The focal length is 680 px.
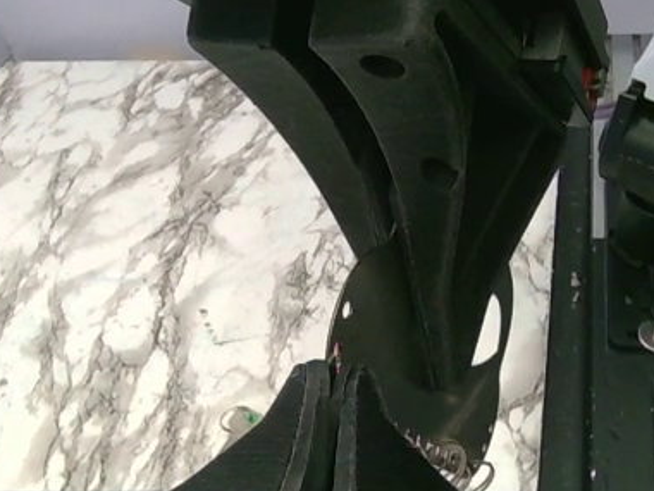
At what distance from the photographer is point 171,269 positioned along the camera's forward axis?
1.975 feet

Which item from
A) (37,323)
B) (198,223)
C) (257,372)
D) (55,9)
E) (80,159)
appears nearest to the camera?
(257,372)

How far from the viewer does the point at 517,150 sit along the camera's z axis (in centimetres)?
17.0

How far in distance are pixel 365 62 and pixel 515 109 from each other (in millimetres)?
59

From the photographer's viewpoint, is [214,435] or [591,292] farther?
[591,292]

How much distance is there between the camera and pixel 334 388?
0.127 meters

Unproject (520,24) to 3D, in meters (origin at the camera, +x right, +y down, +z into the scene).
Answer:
(0.041, -0.047, 0.145)

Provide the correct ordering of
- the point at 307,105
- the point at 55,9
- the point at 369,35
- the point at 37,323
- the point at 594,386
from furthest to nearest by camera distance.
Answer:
the point at 55,9
the point at 37,323
the point at 594,386
the point at 307,105
the point at 369,35

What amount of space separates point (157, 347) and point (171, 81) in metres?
0.390

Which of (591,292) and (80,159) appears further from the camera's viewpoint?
(80,159)

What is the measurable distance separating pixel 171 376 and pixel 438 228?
40.9 cm

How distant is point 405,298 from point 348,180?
0.036 meters

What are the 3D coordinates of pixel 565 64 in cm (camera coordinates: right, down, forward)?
(5.3, -4.0, 14.9)

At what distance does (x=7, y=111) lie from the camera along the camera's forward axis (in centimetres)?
83.8

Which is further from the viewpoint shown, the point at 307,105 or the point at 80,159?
the point at 80,159

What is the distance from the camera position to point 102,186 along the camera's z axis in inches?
27.64

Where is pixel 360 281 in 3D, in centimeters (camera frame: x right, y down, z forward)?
(0.8, 0.9, 15.7)

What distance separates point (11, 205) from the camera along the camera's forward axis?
707mm

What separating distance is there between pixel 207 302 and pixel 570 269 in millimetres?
297

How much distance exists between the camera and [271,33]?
0.123 metres

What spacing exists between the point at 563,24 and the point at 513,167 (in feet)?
0.126

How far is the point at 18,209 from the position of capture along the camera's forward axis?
701 millimetres

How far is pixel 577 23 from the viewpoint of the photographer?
14.8cm
